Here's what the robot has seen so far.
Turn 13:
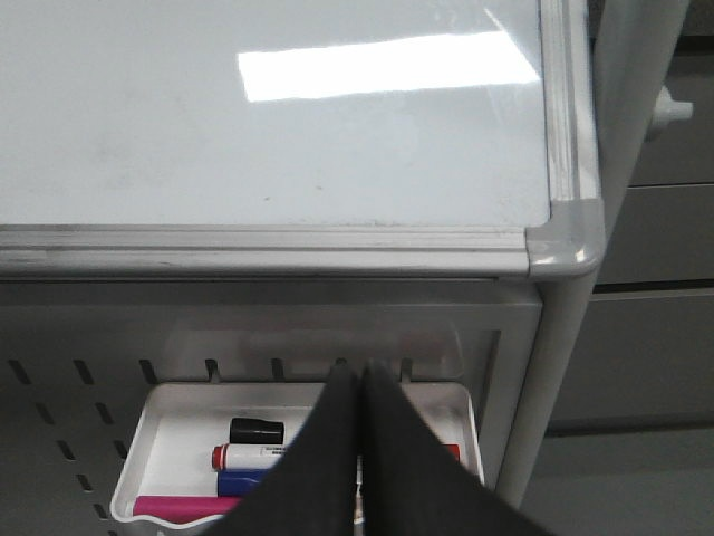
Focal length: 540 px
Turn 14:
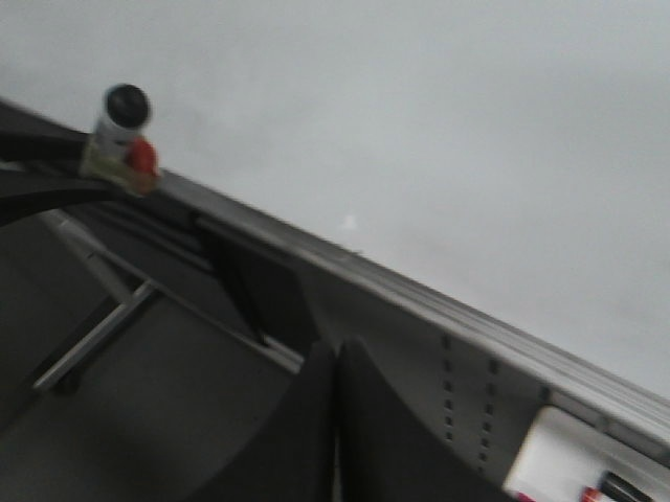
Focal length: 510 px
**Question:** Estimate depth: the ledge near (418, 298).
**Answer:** Around 29.1 cm

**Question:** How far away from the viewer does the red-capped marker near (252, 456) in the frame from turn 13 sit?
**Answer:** Around 32.6 cm

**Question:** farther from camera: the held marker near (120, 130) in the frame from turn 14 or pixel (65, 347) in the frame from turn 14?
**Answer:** Pixel (65, 347) in the frame from turn 14

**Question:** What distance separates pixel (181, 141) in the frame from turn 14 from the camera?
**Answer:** Around 39.0 cm

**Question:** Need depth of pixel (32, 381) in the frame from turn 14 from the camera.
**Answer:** Around 125.8 cm

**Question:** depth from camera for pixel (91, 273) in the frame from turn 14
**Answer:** Around 125.1 cm

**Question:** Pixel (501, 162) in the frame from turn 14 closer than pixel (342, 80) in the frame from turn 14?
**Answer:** Yes

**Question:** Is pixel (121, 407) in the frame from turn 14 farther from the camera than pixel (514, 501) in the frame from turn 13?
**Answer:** Yes

